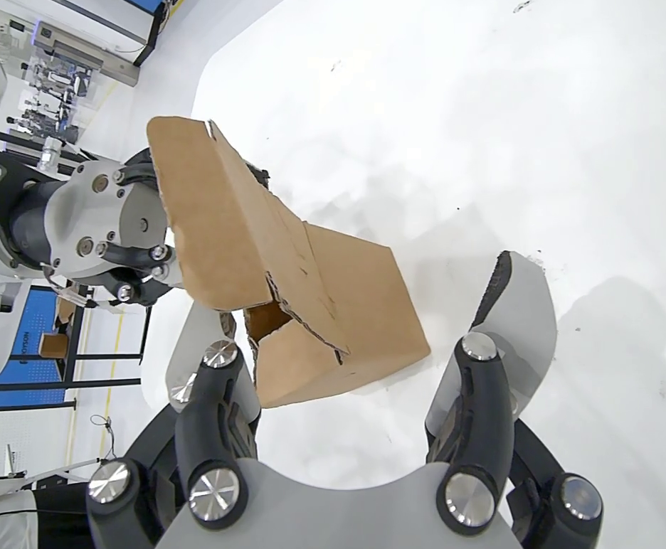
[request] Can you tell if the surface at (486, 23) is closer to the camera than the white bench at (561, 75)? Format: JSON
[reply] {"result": false}
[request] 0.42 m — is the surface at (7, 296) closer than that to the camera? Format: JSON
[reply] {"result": true}
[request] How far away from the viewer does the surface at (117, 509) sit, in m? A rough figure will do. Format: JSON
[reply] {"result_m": 0.07}
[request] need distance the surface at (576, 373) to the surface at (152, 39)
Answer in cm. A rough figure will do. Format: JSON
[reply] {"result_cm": 410}
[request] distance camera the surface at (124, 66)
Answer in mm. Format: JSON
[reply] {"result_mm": 3270}
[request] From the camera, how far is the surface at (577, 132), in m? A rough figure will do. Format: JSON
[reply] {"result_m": 0.16}
